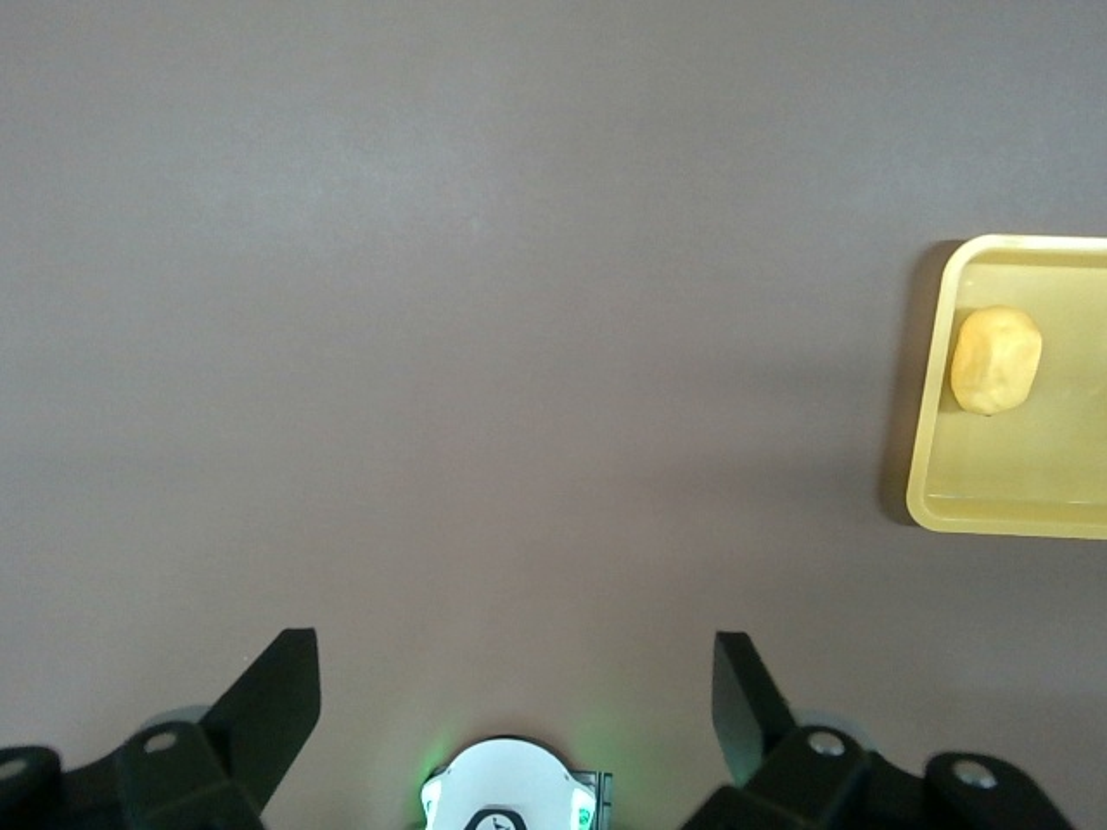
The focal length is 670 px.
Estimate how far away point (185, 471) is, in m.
0.659
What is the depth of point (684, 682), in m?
0.678
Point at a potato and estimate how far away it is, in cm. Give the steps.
Location: (997, 360)
Opposite edges: (978, 414), (1011, 309)
Size in pixels = √((1011 − 978)² + (414 − 309)²) = 110 px
Actual size ≈ 9.0 cm
Distance = focal length × actual size / size in pixels = 670 × 9.0 / 110 = 54.8 cm
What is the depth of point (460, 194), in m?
0.581
